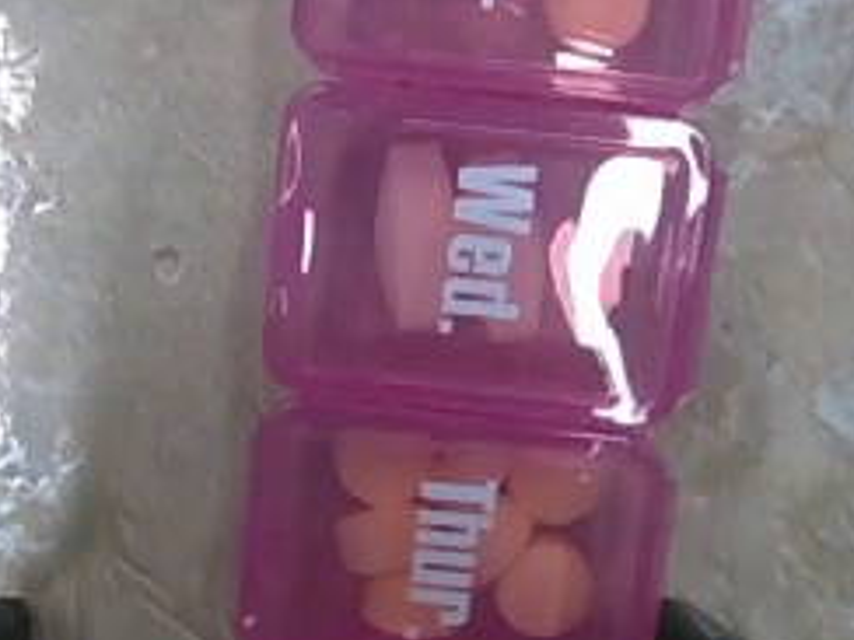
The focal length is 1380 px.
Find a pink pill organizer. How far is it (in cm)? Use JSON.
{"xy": [502, 257], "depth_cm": 12.3}
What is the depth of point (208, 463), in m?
0.15
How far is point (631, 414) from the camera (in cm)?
12.5
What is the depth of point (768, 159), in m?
0.14
